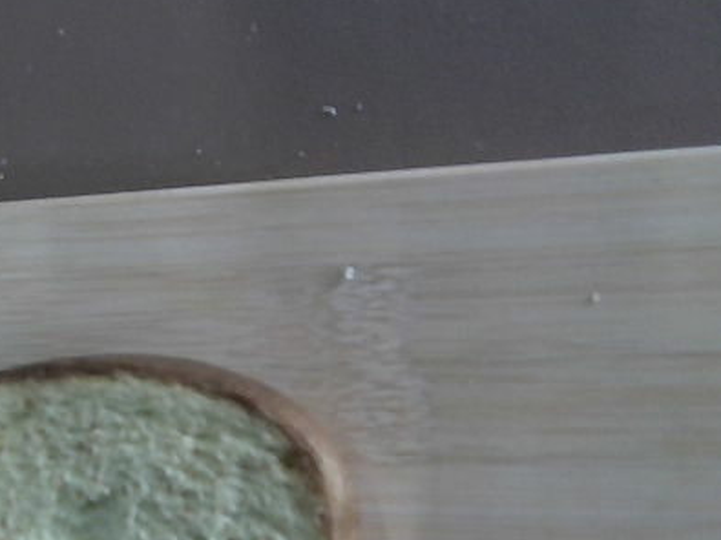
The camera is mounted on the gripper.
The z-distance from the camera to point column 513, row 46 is 17.5 centimetres.
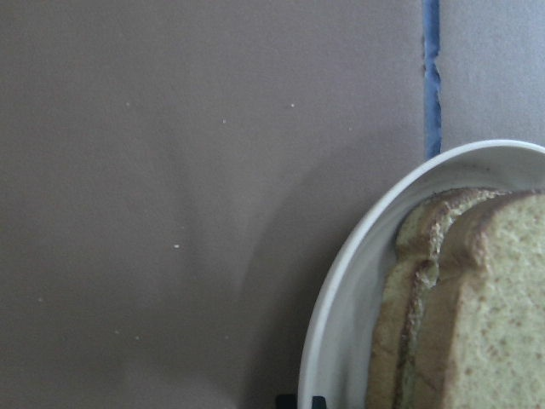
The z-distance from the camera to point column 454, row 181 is 17.9 centimetres.
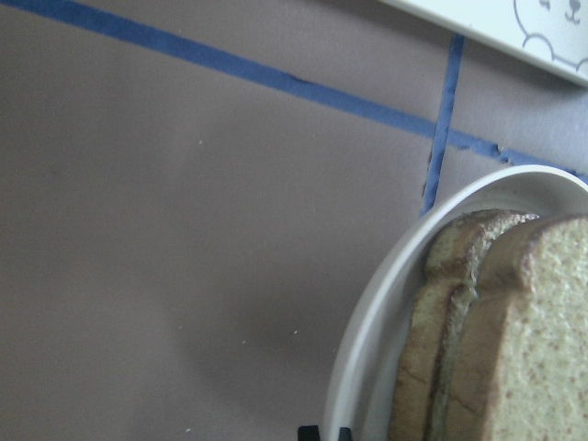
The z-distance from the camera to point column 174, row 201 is 20.2 centimetres.
